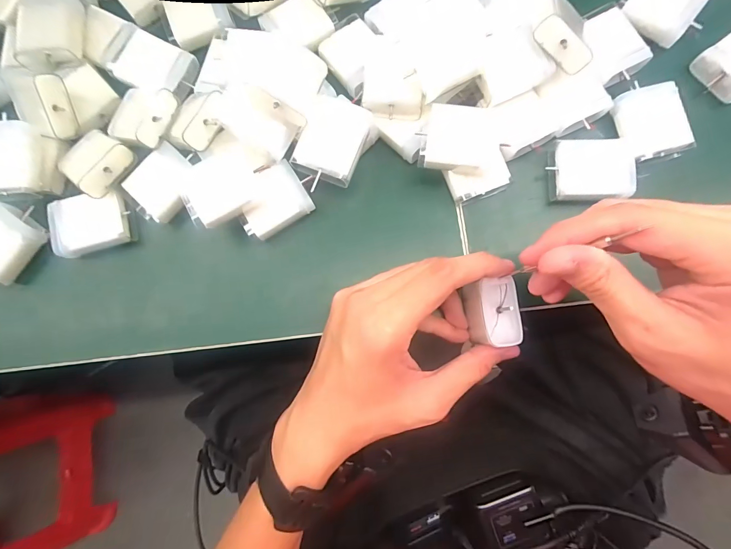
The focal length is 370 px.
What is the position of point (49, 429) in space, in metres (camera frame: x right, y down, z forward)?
(-0.697, 0.343, 0.828)

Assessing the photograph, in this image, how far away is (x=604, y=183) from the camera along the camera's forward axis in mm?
260

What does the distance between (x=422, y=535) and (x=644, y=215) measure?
332mm

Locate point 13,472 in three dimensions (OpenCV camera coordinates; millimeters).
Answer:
(-863, 485, 918)

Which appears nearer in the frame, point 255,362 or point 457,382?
point 457,382

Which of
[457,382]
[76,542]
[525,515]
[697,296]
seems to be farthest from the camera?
[76,542]

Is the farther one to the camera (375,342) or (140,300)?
(140,300)

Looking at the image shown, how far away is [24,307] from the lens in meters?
0.283

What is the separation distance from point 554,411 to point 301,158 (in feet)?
1.238

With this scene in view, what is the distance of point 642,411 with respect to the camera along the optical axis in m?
0.246

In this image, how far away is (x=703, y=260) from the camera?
0.484 feet

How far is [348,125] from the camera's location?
0.830 feet

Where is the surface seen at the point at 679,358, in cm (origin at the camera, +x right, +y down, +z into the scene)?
(13.8, 3.7, 16.5)

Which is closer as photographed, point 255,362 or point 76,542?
point 255,362

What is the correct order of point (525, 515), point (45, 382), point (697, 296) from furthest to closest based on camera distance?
1. point (45, 382)
2. point (525, 515)
3. point (697, 296)

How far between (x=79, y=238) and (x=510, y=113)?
0.322 meters

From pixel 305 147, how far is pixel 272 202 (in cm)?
4.5

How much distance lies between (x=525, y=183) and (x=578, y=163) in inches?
1.44

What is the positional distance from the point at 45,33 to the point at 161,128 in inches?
4.53

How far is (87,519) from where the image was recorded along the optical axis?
37.37 inches

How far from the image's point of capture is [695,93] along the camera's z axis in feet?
0.915

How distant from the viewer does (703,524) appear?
0.389 metres

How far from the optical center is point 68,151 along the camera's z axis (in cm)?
27.8
